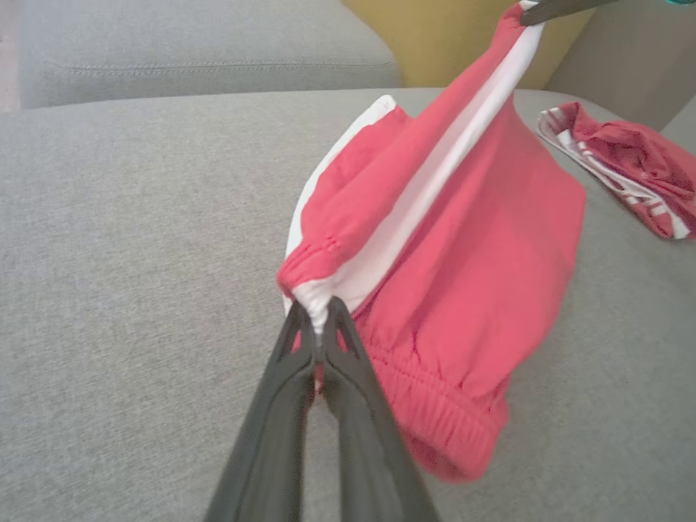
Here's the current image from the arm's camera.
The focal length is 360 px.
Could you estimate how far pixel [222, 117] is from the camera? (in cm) Looks like 29.9 cm.
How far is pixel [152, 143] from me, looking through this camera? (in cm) About 25.3 cm from the camera.
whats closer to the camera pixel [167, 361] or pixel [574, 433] Pixel [167, 361] is nearer.
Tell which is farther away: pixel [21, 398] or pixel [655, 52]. Pixel [655, 52] is the more distant one.
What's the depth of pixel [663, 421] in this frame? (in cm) Around 22.3 cm.
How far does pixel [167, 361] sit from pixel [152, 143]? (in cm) Close to 17.7 cm.
